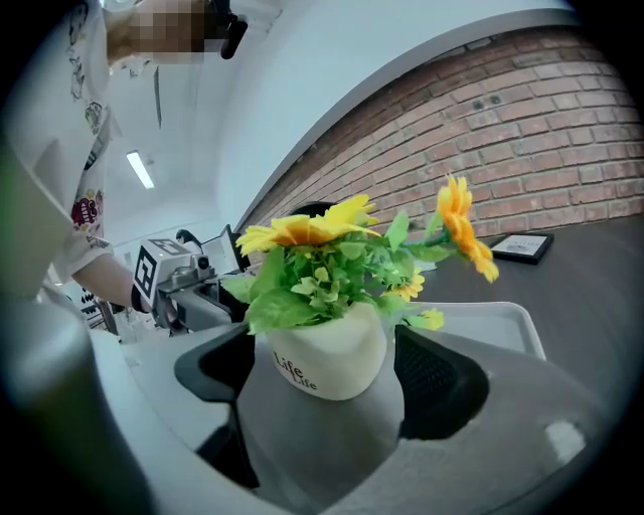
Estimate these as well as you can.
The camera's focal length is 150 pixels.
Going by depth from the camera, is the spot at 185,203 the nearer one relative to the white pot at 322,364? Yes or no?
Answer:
no
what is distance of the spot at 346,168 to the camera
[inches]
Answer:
28 inches, roughly.
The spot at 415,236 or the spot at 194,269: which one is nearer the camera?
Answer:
Should be the spot at 194,269.
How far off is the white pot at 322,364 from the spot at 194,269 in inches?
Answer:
roughly 8 inches
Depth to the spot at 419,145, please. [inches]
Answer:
About 17 inches.
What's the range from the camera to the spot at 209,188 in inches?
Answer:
Estimated at 116 inches.
